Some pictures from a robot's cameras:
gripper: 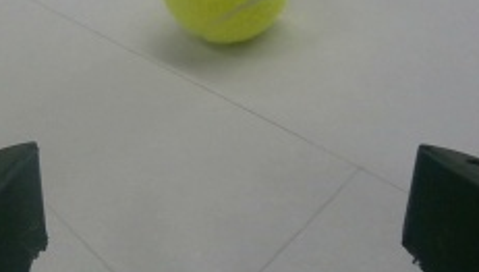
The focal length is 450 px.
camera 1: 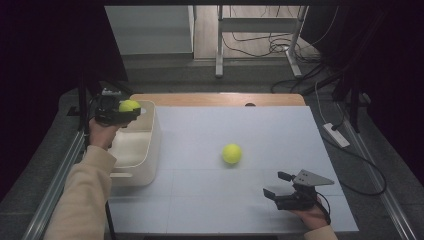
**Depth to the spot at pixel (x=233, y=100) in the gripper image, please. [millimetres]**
Approximately 213 mm.

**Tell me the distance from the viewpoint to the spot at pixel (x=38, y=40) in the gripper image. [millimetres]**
265 mm from the camera.

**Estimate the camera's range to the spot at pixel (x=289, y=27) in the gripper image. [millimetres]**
It's roughly 257 mm from the lens.

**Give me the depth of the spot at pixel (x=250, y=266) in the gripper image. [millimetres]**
Somewhere near 151 mm.

